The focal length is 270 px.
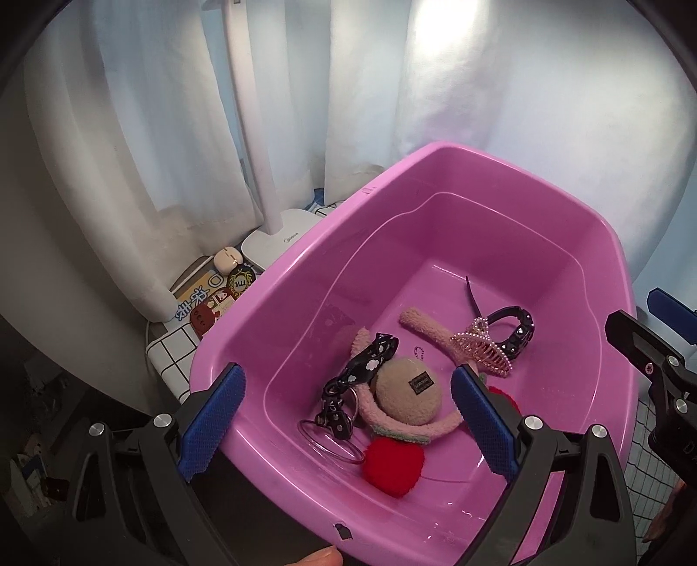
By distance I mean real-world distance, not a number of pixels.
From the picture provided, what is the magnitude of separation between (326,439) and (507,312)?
26.9cm

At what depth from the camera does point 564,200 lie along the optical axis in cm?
21.8

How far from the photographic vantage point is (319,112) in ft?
1.227

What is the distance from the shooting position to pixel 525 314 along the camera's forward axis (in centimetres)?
27.9

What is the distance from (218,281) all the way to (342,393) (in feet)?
0.888

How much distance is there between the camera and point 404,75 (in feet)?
0.743

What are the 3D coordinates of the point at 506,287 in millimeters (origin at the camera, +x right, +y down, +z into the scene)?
(230, -5, 339)

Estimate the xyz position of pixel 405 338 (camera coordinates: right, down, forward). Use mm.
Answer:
(72, 59, 324)

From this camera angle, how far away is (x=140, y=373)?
402 millimetres

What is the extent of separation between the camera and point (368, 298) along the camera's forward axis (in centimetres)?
27.8

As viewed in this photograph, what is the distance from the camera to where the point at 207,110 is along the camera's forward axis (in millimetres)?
234

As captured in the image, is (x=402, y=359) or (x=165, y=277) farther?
(x=165, y=277)

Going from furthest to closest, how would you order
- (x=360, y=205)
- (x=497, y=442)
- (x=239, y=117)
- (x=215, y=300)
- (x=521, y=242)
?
(x=215, y=300) > (x=521, y=242) > (x=239, y=117) > (x=360, y=205) > (x=497, y=442)

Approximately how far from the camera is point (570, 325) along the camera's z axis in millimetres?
217

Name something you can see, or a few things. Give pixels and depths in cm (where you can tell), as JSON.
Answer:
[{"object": "beige ball", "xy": [407, 390], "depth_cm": 24.2}, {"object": "black watch", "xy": [519, 333], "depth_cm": 26.3}, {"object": "clear bangle", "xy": [329, 442]}, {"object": "white lamp stand", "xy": [262, 144], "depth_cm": 30.5}, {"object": "printed box", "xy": [209, 296], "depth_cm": 36.8}, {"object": "pink plastic tub", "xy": [458, 183], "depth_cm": 29.4}]

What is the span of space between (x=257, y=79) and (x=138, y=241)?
281 millimetres

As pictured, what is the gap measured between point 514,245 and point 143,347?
25.22 inches

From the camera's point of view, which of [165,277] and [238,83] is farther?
[165,277]
